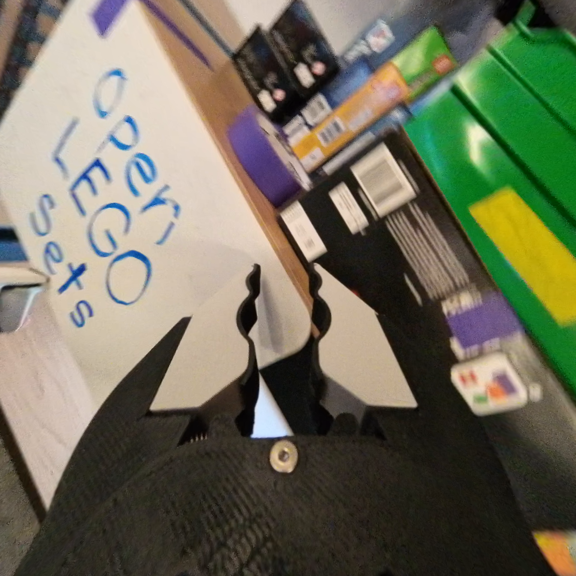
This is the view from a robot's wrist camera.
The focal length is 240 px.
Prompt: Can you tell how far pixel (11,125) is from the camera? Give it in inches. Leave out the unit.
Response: 9.4

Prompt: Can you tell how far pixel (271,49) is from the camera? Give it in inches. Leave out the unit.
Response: 13.0

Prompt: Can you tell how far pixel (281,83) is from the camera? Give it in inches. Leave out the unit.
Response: 13.1

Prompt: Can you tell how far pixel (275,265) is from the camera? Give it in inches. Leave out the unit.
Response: 6.1

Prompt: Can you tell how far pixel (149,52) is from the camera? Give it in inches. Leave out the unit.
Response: 6.8

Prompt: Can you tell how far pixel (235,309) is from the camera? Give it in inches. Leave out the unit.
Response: 3.8

